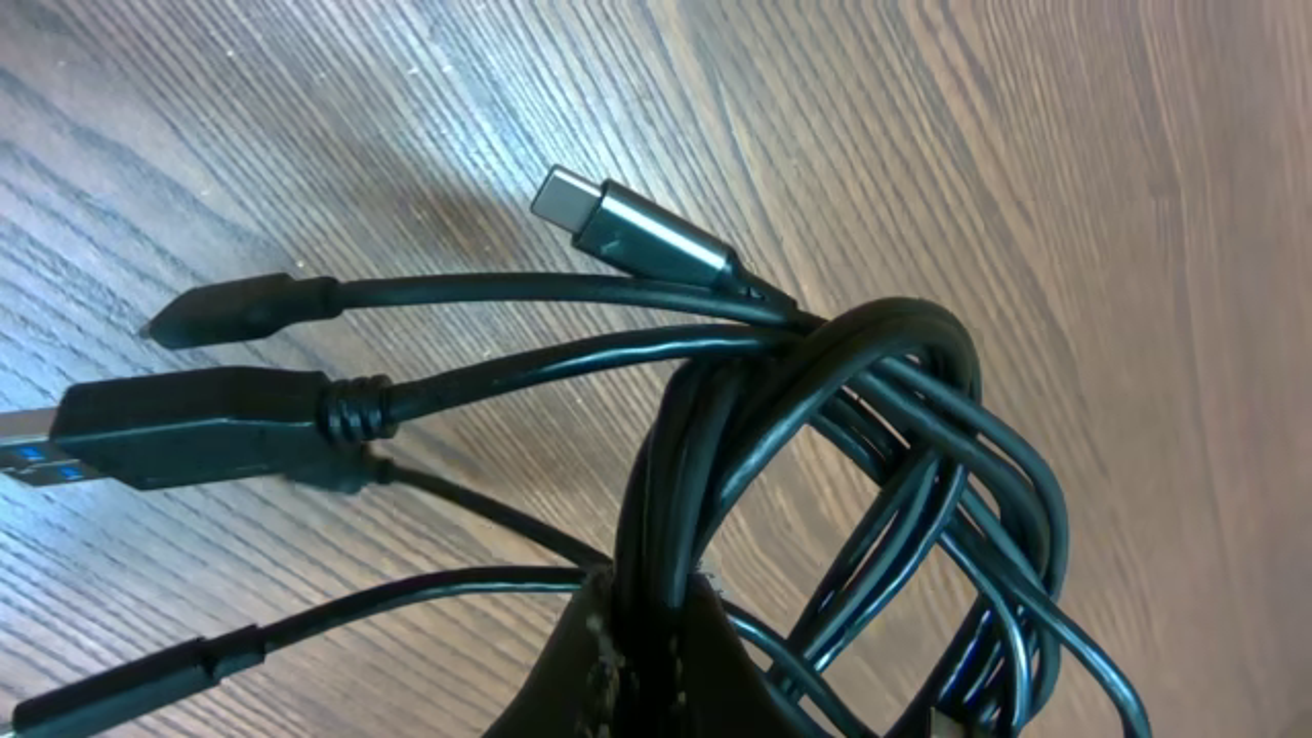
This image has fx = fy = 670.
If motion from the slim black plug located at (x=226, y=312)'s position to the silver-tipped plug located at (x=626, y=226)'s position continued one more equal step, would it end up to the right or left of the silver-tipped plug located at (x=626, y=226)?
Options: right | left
right
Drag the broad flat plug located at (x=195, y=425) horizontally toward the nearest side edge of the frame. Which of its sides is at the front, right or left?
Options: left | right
left
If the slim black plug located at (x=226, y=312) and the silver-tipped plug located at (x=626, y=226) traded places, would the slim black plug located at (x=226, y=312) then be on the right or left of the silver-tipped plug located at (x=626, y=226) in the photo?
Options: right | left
right
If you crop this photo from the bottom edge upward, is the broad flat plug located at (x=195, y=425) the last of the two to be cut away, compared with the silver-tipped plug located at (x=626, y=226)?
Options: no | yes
no
